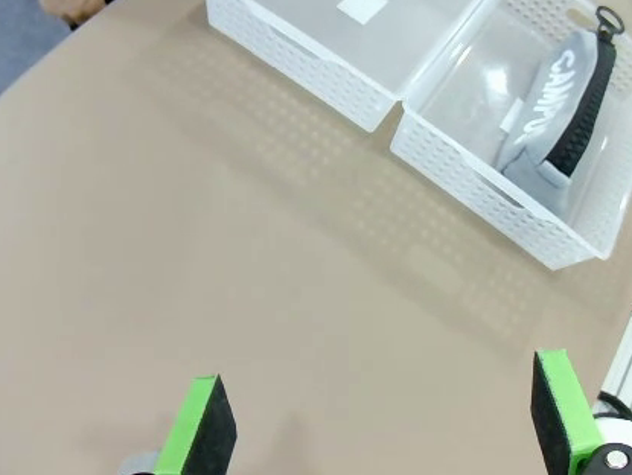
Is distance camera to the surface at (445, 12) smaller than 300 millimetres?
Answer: No
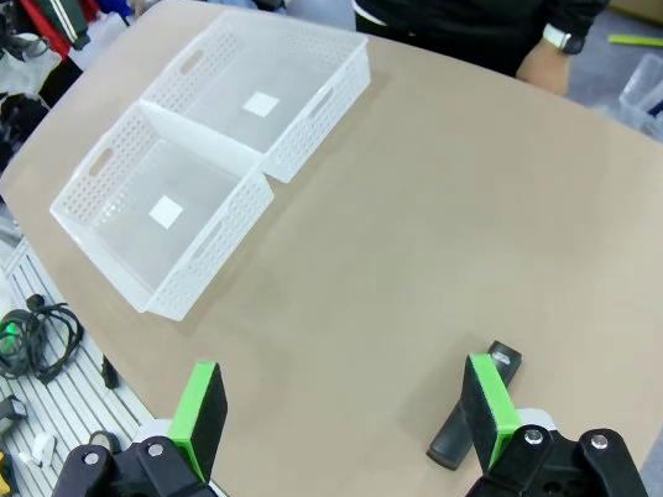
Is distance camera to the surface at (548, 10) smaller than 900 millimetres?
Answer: Yes
